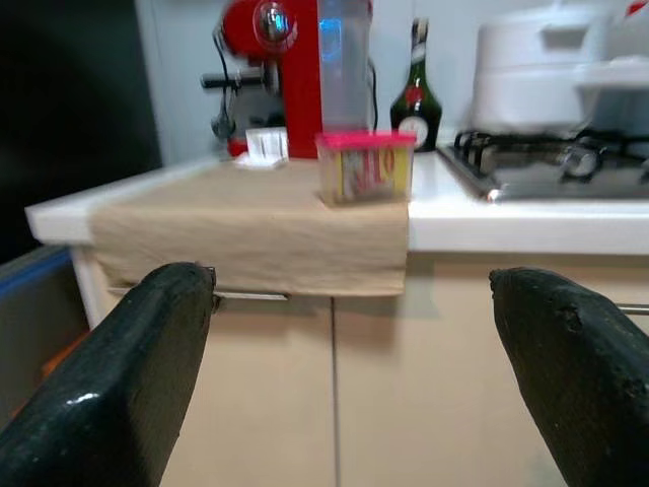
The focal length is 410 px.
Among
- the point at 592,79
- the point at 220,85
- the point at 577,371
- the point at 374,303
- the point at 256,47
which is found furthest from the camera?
the point at 220,85

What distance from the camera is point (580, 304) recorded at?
0.072m

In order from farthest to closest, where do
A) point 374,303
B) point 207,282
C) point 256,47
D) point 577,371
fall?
point 256,47
point 374,303
point 207,282
point 577,371

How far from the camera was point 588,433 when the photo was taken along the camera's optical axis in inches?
2.59

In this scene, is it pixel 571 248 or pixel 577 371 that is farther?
pixel 571 248

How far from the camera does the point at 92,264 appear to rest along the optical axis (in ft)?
1.527

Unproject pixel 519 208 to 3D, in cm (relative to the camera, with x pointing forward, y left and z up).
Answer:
(37.7, -18.1, 2.8)

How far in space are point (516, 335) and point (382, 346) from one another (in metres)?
0.366

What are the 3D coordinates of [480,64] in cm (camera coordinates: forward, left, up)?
(67.2, -25.9, 28.6)

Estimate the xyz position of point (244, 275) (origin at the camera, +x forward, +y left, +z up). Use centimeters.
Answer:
(42.1, 7.9, -3.7)

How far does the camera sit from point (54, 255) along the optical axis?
1.770 feet

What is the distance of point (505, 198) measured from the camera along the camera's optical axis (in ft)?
1.327

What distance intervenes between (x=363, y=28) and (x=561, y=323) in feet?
2.398

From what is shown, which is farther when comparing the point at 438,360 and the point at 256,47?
the point at 256,47

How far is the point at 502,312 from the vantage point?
0.317ft

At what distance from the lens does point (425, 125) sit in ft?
2.522

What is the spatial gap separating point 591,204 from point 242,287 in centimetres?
34.2

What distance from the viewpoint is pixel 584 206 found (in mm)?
370

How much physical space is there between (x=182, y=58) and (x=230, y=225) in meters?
0.665

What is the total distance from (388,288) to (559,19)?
1.547 ft

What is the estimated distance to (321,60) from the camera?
67.1 centimetres

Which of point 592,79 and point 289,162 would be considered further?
point 289,162
